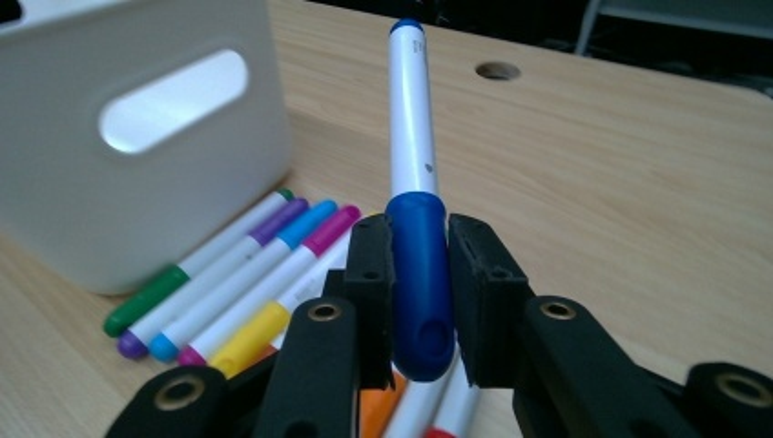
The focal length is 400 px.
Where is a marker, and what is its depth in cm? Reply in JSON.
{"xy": [172, 278], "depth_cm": 22.3}
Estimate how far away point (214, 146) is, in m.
0.22
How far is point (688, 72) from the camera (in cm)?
177.3
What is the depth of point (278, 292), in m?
0.22
